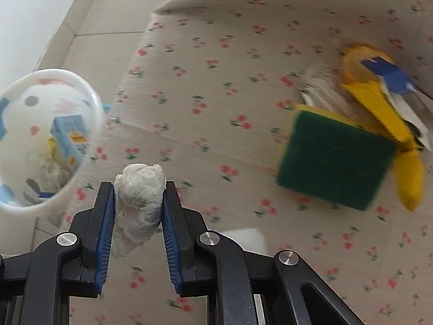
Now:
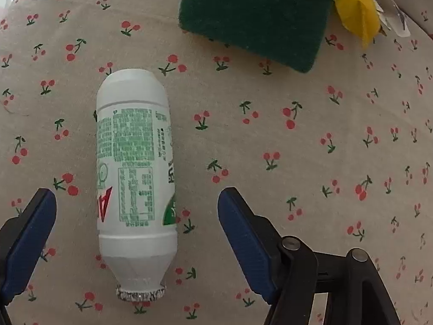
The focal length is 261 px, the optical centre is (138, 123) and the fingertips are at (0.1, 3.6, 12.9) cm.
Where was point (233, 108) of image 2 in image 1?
[309, 239]
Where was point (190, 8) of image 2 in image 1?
[288, 175]
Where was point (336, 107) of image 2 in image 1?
[382, 224]
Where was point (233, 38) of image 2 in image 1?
[318, 194]
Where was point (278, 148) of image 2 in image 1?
[338, 265]
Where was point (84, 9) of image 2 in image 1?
[185, 149]
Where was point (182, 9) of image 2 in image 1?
[281, 174]
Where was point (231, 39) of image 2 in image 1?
[316, 194]
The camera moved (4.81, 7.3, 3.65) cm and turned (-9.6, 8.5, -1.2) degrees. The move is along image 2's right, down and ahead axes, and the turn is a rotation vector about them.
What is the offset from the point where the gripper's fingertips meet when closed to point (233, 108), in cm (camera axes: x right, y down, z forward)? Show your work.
Match in image 1: (309, 239)
Lens distortion: too large to triangulate
Depth by eye: about 15.0 cm
Right of the camera: about 5.7 cm
Down from the camera: about -0.9 cm
From the fingertips = (right, down, depth) - fingertips = (5.7, -0.9, 15.0) - (0.1, 3.6, 12.9) = (5.6, -4.5, 2.1) cm
Between the fingers? no
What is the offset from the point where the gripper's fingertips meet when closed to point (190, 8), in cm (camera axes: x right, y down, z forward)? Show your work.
Match in image 1: (288, 175)
Lens distortion: too large to triangulate
Depth by eye: about 13.9 cm
Right of the camera: about 3.0 cm
Down from the camera: about -6.6 cm
From the fingertips = (right, down, depth) - fingertips = (3.0, -6.6, 13.9) - (0.1, 3.6, 12.9) = (2.9, -10.2, 1.0) cm
Between the fingers? no
